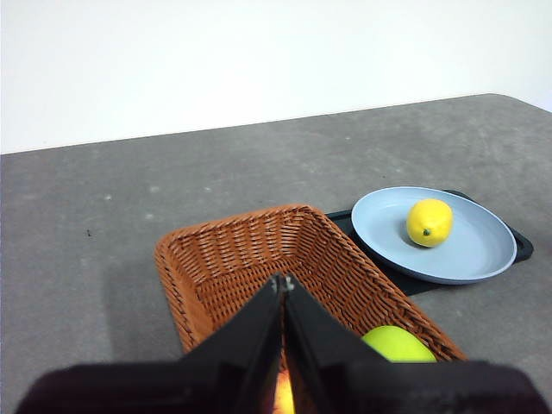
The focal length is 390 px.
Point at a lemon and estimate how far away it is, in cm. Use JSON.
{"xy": [429, 222], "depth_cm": 48.2}
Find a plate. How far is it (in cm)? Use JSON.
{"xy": [471, 251], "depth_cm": 50.8}
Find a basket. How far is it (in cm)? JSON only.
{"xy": [232, 258], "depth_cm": 44.9}
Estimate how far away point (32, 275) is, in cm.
44.3
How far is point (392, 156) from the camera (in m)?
0.733
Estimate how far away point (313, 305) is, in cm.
10.5
